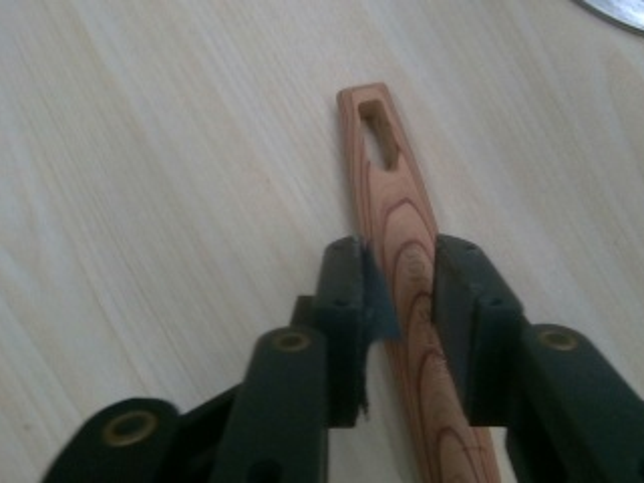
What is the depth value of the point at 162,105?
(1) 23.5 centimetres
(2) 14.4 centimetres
(2) 14.4 centimetres
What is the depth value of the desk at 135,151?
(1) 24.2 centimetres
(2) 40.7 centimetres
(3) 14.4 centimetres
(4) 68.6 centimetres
(3) 14.4 centimetres
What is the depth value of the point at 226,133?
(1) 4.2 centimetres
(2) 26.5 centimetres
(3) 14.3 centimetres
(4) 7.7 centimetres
(3) 14.3 centimetres
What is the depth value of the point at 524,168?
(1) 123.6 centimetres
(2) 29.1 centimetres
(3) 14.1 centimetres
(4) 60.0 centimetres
(3) 14.1 centimetres
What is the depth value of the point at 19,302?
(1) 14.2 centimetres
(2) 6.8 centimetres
(1) 14.2 centimetres
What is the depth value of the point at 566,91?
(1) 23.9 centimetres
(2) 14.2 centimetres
(2) 14.2 centimetres
